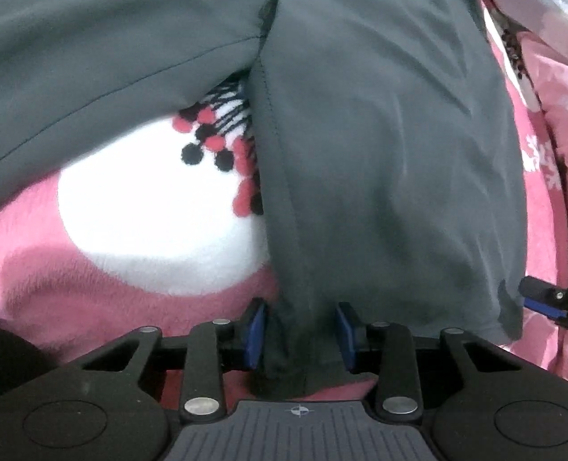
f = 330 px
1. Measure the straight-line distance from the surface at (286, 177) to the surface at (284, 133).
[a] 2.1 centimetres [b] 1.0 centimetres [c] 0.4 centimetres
[a]
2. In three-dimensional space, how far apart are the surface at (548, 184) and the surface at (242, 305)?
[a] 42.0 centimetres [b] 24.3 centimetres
[a]
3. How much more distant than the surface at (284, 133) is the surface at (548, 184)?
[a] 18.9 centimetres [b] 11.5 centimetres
[a]
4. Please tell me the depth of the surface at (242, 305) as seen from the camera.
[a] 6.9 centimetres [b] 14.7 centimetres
[b]
